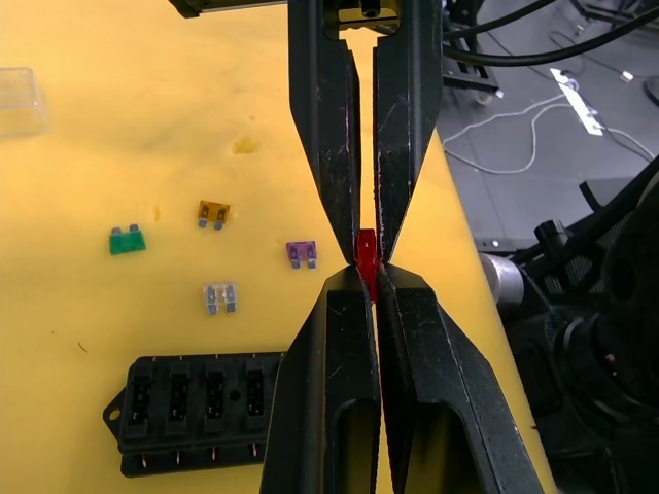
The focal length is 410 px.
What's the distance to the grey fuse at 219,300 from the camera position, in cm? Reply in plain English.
The grey fuse at 219,300 sits 22.5 cm from the camera.
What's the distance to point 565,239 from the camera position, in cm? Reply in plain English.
Point 565,239 sits 64.0 cm from the camera.
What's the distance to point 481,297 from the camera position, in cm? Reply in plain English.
Point 481,297 sits 26.8 cm from the camera.
